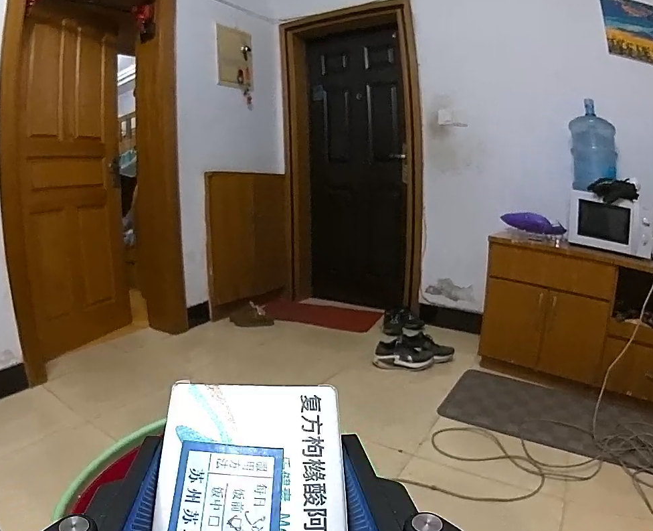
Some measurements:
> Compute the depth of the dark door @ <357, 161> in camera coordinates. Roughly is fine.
Roughly 276 cm
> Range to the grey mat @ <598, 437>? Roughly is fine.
Roughly 117 cm
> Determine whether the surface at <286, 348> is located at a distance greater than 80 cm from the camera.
Yep
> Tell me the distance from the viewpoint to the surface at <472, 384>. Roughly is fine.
Roughly 161 cm
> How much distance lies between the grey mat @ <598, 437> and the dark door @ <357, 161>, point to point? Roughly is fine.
Roughly 217 cm
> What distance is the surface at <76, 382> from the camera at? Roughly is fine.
Roughly 151 cm
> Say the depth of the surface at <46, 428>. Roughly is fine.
Roughly 113 cm
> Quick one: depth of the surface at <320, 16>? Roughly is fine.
Roughly 252 cm
